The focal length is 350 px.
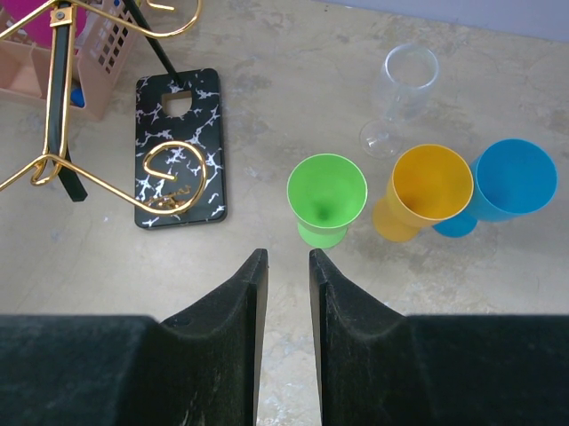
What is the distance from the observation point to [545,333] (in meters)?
0.033

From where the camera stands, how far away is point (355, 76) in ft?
1.914

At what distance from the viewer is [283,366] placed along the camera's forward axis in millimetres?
482

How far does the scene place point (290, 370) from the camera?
0.480 meters

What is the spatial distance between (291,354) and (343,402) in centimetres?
44.3

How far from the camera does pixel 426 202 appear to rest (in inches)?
17.42

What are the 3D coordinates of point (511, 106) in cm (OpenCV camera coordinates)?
(35.5, -18.0, 55.4)

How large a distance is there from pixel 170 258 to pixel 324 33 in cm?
46.2

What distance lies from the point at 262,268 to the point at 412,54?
14.33 inches

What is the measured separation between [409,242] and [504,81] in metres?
0.319

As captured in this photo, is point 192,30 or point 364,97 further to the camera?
point 192,30

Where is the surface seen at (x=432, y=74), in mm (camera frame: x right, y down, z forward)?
(157, -159, 382)

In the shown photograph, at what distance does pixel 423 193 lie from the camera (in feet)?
1.451

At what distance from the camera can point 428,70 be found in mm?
385

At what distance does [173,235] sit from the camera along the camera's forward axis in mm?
535

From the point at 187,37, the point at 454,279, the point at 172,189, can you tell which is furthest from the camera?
the point at 187,37

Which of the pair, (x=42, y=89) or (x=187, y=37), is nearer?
(x=42, y=89)
